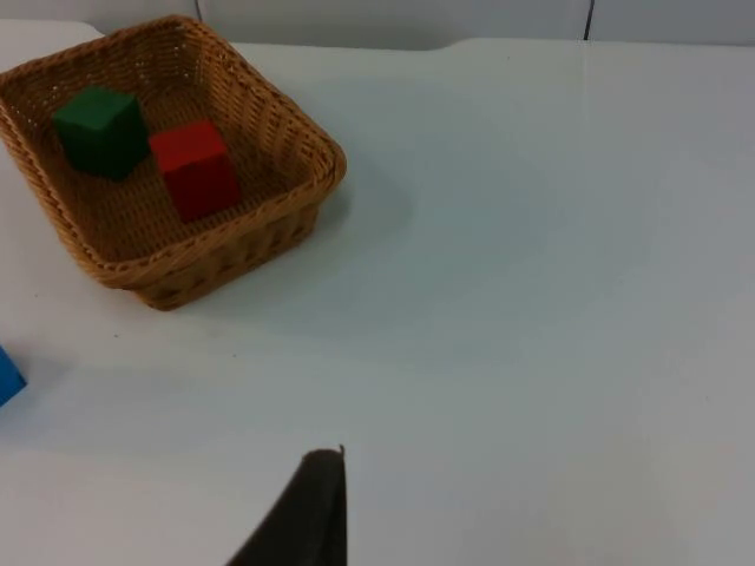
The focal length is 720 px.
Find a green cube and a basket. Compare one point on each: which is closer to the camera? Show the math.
Green cube: at (99, 130), depth ≈ 55.2 cm
Basket: at (223, 254), depth ≈ 49.1 cm
Depths: 49.1 < 55.2
Answer: basket
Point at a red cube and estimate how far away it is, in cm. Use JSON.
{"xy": [195, 168], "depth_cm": 52.3}
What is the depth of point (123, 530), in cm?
40.8
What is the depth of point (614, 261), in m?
0.523
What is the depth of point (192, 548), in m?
0.399
